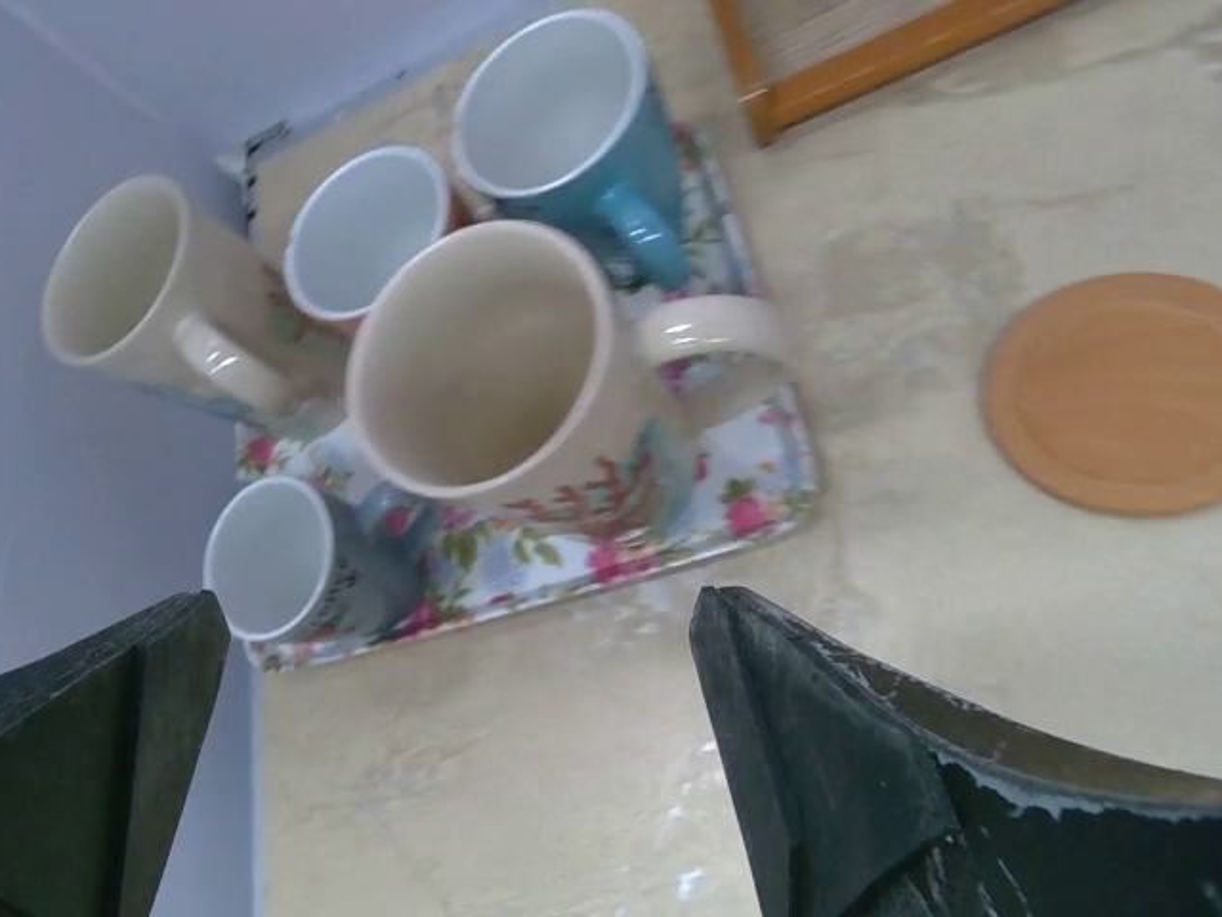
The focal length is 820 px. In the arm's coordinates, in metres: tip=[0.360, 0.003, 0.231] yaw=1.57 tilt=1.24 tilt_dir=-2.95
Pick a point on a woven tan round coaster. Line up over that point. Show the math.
Woven tan round coaster: pixel (1142, 400)
Where the gripper would land: (738, 700)
Gap right in the picture ≈ 0.151 m
Gap up in the picture ≈ 0.095 m
Picture right, in the arm's axes = (cos(yaw), sin(yaw)) = (cos(1.57), sin(1.57)) = (0.001, 1.000)
Picture up, in the arm's axes = (-sin(yaw), cos(yaw)) = (-1.000, 0.001)
Move = gap right · picture right + gap up · picture up = 0.151 · (0.001, 1.000) + 0.095 · (-1.000, 0.001) = (-0.095, 0.151) m
New position = tip + move = (0.360, 0.003) + (-0.095, 0.151) = (0.265, 0.154) m
Distance to move = √((-0.095)² + 0.151²) = 0.178 m
Lined up already (within 0.02 m)? 0.178 ≥ 0.02, so no
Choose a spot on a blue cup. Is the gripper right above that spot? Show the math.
Blue cup: pixel (562, 128)
Where the gripper would land: (738, 700)
Gap right in the picture ≈ -0.031 m
Gap up in the picture ≈ 0.225 m
Picture right, in the arm's axes = (cos(yaw), sin(yaw)) = (cos(1.57), sin(1.57)) = (0.001, 1.000)
Picture up, in the arm's axes = (-sin(yaw), cos(yaw)) = (-1.000, 0.001)
Move = gap right · picture right + gap up · picture up = -0.031 · (0.001, 1.000) + 0.225 · (-1.000, 0.001) = (-0.225, -0.031) m
New position = tip + move = (0.360, 0.003) + (-0.225, -0.031) = (0.135, -0.028) m
Distance to move = √((-0.225)² + (-0.031)²) = 0.227 m
Lined up (within 0.02 m)? 0.227 ≥ 0.02, so no
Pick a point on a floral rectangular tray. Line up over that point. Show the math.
Floral rectangular tray: pixel (506, 568)
Where the gripper would land: (738, 700)
Gap right in the picture ≈ -0.101 m
Gap up in the picture ≈ 0.063 m
Picture right, in the arm's axes = (cos(yaw), sin(yaw)) = (cos(1.57), sin(1.57)) = (0.001, 1.000)
Picture up, in the arm's axes = (-sin(yaw), cos(yaw)) = (-1.000, 0.001)
Move = gap right · picture right + gap up · picture up = -0.101 · (0.001, 1.000) + 0.063 · (-1.000, 0.001) = (-0.063, -0.101) m
New position = tip + move = (0.360, 0.003) + (-0.063, -0.101) = (0.297, -0.098) m
Distance to move = √((-0.063)² + (-0.101)²) = 0.119 m
Lined up already (within 0.02 m)? 0.119 ≥ 0.02, so no
